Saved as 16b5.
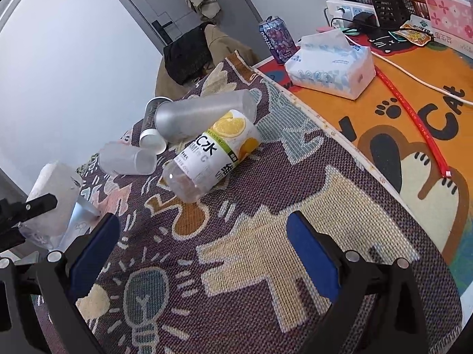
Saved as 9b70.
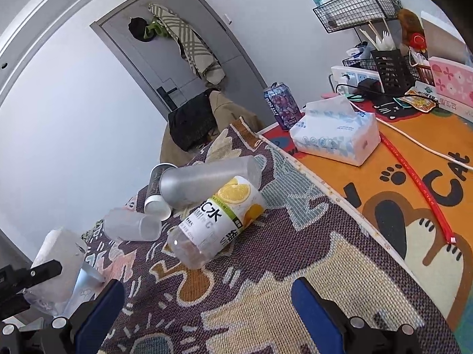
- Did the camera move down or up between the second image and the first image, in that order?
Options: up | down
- down
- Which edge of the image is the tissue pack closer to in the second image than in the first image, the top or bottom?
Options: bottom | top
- bottom
